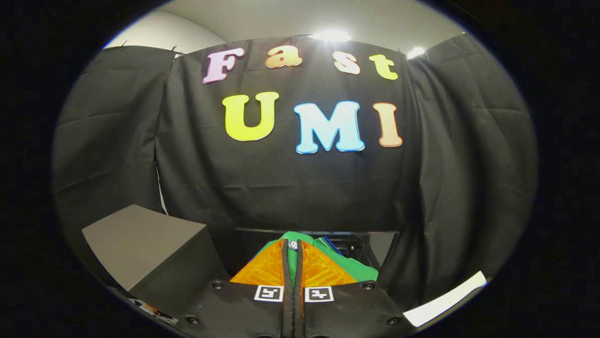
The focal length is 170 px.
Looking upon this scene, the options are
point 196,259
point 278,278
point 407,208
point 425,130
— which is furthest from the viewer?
point 407,208

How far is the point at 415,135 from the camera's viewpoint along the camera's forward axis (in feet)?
2.641

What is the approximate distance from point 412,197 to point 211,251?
3.245 feet

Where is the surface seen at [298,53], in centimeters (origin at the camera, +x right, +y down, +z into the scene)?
(-0.4, -81.7, 79.1)

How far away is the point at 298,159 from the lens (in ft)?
2.754

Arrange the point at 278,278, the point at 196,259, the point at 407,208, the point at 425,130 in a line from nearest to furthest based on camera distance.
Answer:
the point at 278,278, the point at 196,259, the point at 425,130, the point at 407,208

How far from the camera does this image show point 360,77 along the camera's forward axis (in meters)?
0.805

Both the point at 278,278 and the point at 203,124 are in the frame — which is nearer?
the point at 278,278

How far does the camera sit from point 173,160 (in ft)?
2.514

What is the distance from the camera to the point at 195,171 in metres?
0.810

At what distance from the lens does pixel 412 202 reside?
2.593 feet

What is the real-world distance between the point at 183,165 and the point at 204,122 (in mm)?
301

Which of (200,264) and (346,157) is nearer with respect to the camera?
(200,264)

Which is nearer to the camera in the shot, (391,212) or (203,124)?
(203,124)

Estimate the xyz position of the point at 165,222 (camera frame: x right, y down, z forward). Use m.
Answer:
(-0.356, 0.157, 0.311)

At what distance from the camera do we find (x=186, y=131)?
2.536 feet

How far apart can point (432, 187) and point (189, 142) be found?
52.89 inches

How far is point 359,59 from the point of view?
796 millimetres

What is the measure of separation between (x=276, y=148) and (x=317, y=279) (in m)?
0.801

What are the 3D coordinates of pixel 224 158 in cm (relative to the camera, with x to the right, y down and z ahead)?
(-39.9, -6.8, 82.6)

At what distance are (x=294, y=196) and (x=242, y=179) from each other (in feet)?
0.961

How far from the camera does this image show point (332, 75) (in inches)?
31.40

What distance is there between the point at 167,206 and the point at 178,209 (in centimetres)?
8.6
